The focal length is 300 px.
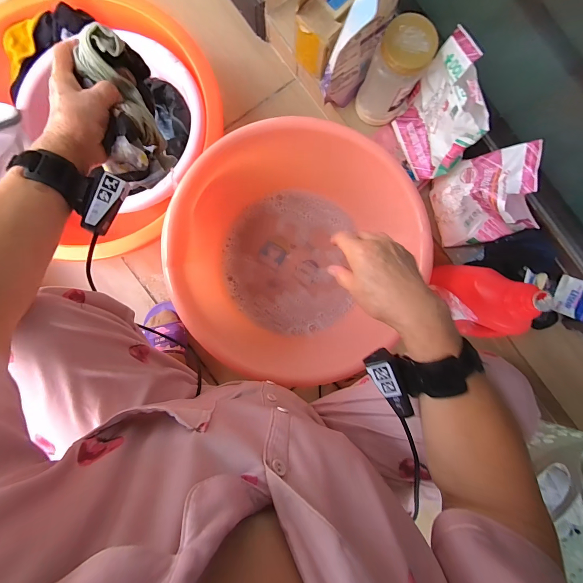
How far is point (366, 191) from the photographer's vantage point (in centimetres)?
63.0

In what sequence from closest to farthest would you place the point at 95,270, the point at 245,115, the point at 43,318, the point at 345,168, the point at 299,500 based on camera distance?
the point at 299,500, the point at 43,318, the point at 345,168, the point at 95,270, the point at 245,115

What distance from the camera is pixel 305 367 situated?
2.365 ft

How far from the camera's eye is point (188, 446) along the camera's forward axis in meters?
0.234

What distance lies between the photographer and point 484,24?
0.704 meters

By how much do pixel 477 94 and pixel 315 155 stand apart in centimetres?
29.0

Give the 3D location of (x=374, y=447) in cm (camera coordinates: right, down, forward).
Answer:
(10.6, 20.0, 38.4)

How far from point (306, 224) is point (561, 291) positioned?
0.566 m

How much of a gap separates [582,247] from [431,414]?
0.601m

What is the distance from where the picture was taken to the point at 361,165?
59.2 cm

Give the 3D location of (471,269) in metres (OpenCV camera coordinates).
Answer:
(0.334, -0.041, 0.558)

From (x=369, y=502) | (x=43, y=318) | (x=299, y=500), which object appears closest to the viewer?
(x=299, y=500)

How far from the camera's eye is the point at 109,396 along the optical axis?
1.167 feet

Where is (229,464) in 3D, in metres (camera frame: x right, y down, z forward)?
(-0.048, 0.131, 0.228)

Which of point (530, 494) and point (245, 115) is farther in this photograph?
point (245, 115)

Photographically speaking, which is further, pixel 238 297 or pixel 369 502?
pixel 238 297

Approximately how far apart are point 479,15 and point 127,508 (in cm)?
106.9

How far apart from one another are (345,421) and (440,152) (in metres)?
0.498

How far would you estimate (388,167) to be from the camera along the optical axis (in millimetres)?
566

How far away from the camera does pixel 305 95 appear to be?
73.6 cm

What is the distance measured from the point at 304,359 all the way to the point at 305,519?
1.714 feet

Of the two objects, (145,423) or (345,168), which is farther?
(345,168)

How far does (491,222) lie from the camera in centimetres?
61.4
